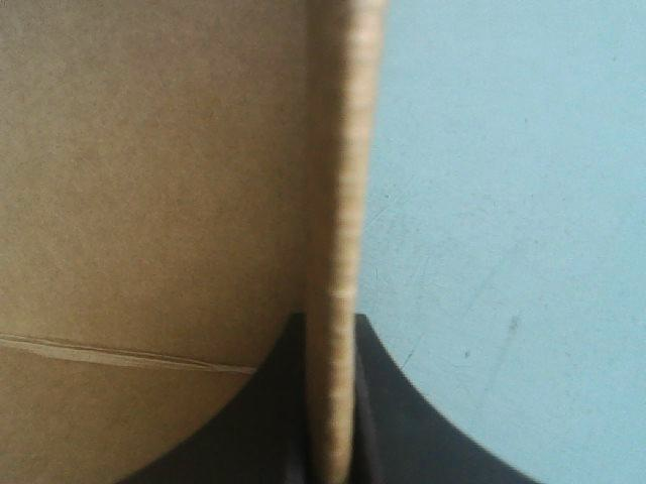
distance from camera to the point at x=445, y=170 (cm)? A rough figure will do. Format: JSON
Answer: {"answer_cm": 35}
Please tell me the depth of the point at x=471, y=151 as seen from the camera. Report lengths in cm. A rough figure will do. Format: JSON
Answer: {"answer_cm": 36}
distance from camera to the point at x=624, y=204 (cm)? A rough figure will do. Format: JSON
Answer: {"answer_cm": 35}
